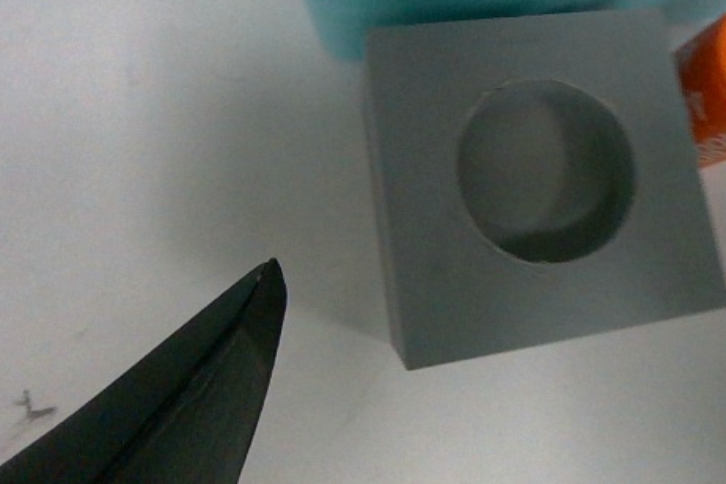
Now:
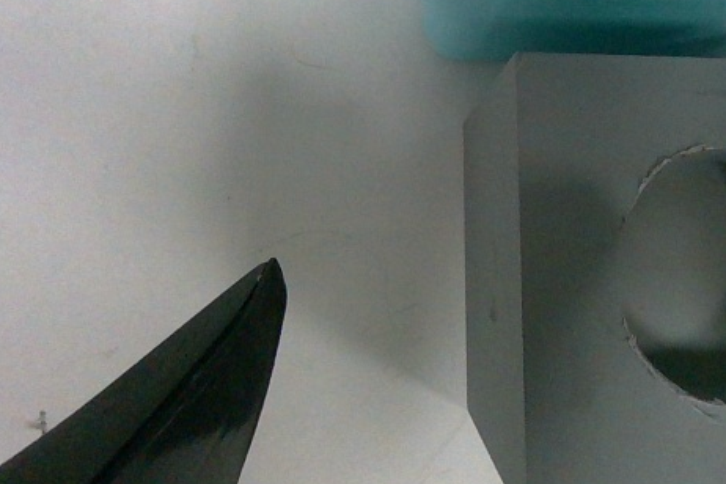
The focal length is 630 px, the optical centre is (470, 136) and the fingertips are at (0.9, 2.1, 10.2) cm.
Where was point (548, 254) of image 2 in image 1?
[403, 173]
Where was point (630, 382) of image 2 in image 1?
[475, 254]
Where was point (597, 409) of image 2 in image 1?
[453, 277]
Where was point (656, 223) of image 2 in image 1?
[492, 145]
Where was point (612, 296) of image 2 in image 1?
[458, 196]
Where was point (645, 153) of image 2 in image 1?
[469, 90]
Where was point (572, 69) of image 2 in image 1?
[409, 36]
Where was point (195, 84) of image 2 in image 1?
[132, 106]
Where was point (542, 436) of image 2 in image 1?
[411, 300]
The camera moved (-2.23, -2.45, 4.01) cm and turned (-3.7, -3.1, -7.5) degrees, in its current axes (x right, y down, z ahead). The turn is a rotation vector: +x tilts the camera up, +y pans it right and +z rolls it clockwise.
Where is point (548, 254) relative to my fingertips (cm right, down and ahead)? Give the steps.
Match in image 1: (403, 173)
Lens distortion: small
Without the rotation = (403, 173) rotated by (3.7, 3.1, 7.5) degrees = (436, 126)
Shift in y = 126 − 254 = -128 px
Pixels from centre = 126 − 136 = -10 px
Depth = (focal length × move down − pixels from centre × move ahead) ÷ shift = (630 × (-2.45) − (-10) × 4.01) ÷ (-128) = (-1543.5 − (-40.1)) ÷ (-128) = -1503.4 ÷ (-128) = 11.7 cm
Right of the camera = (x − centre x) × depth ÷ focal length = (548 − 470) × 11.7 ÷ 630 = 1.4 cm
Down from the camera = (y − centre y) × depth ÷ focal length = (254 − 136) × 11.7 ÷ 630 = 2.2 cm
From the fingertips = (right, down, depth) − fingertips = (1.4, 2.2, 11.7) − (0.9, 2.1, 10.2) = (0.5, 0.1, 1.5) cm
Between the fingers? maybe
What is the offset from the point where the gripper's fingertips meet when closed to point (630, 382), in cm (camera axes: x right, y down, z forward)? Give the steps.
Match in image 1: (475, 254)
Lens distortion: small
Without the rotation = (475, 254) rotated by (3.7, 3.1, 7.5) degrees = (496, 214)
Shift in y = 214 − 382 = -168 px
Pixels from centre = 214 − 136 = 78 px
Depth = (focal length × move down − pixels from centre × move ahead) ÷ shift = (630 × (-2.45) − 78 × 4.01) ÷ (-168) = (-1543.5 − 312.78) ÷ (-168) = -1856.28 ÷ (-168) = 11.0 cm
Right of the camera = (x − centre x) × depth ÷ focal length = (630 − 470) × 11.0 ÷ 630 = 2.8 cm
Down from the camera = (y − centre y) × depth ÷ focal length = (382 − 136) × 11.0 ÷ 630 = 4.3 cm
From the fingertips = (right, down, depth) − fingertips = (2.8, 4.3, 11.0) − (0.9, 2.1, 10.2) = (1.9, 2.2, 0.8) cm
Between the fingers? no
